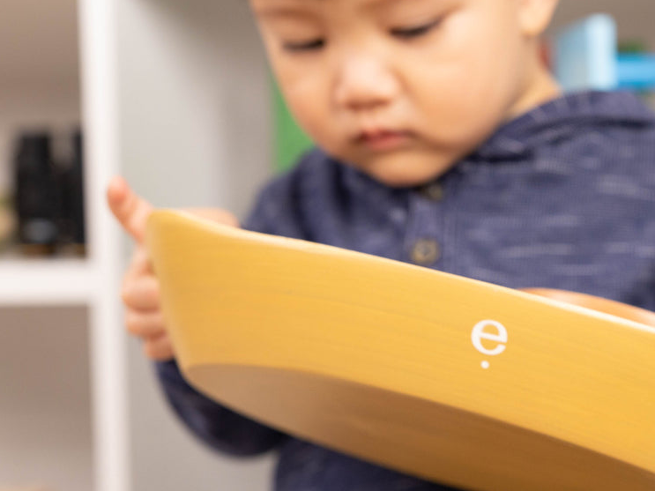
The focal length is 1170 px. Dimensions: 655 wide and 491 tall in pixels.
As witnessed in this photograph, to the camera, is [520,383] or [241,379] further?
[241,379]

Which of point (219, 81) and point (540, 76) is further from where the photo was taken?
point (219, 81)

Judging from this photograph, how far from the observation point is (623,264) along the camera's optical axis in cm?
65

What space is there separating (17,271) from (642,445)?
68cm

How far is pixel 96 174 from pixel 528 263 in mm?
394

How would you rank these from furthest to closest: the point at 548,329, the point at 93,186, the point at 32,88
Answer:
the point at 32,88 → the point at 93,186 → the point at 548,329

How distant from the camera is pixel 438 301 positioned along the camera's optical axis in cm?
40

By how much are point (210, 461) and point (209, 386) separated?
0.52m

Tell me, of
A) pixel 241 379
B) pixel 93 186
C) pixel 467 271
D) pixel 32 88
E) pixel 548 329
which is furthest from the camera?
pixel 32 88

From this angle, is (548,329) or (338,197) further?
(338,197)

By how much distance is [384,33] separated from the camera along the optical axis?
0.64 m

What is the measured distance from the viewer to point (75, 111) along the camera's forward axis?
1386 mm

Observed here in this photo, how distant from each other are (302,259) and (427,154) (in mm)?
274

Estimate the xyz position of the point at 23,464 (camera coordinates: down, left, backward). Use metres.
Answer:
(0.26, 0.36, -1.43)

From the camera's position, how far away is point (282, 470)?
0.77 metres

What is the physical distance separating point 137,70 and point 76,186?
23 cm

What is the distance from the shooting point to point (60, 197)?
1140 millimetres

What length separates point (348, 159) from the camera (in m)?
0.68

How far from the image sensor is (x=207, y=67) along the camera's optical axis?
1.04 m

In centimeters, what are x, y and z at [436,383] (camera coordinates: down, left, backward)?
(5, -4, -41)

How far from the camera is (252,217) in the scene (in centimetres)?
81

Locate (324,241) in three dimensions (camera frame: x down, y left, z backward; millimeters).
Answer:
(-2, 1, -740)

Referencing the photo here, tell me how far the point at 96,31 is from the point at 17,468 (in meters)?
0.69
